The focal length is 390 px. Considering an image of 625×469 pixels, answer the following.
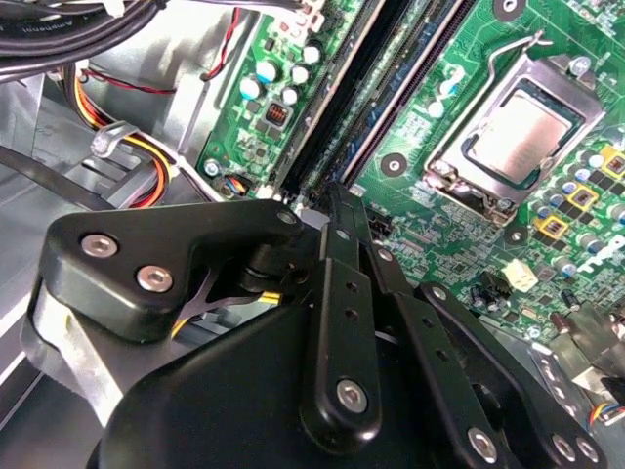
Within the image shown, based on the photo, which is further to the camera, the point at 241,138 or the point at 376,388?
the point at 241,138

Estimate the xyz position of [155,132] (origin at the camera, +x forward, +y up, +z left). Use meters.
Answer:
(0.191, 0.049, 0.077)

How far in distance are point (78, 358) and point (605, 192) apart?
0.217 meters

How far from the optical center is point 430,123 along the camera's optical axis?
16.9 cm

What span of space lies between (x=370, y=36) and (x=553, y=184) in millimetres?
107

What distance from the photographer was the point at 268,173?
18.5cm

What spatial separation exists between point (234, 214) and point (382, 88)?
3.61 inches

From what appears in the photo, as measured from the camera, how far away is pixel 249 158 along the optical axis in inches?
7.14

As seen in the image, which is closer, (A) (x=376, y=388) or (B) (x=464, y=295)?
(A) (x=376, y=388)

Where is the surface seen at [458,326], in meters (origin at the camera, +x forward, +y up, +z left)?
(0.107, -0.027, -0.041)

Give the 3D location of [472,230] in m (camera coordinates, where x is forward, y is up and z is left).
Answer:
(0.195, 0.001, -0.081)

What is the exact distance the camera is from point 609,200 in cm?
18.4

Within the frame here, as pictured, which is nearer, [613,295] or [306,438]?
[306,438]

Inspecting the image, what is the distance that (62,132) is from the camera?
0.493ft

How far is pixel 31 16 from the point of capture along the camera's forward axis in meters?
0.104

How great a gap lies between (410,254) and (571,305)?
9.3cm

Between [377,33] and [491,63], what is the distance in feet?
0.154

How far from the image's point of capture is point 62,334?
0.241 ft

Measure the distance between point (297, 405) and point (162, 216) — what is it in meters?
0.052

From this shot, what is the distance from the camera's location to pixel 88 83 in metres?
0.180

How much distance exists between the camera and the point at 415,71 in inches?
6.12

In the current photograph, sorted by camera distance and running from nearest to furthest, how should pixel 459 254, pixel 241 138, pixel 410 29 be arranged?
pixel 410 29
pixel 241 138
pixel 459 254

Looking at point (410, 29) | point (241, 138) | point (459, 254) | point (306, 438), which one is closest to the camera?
point (306, 438)
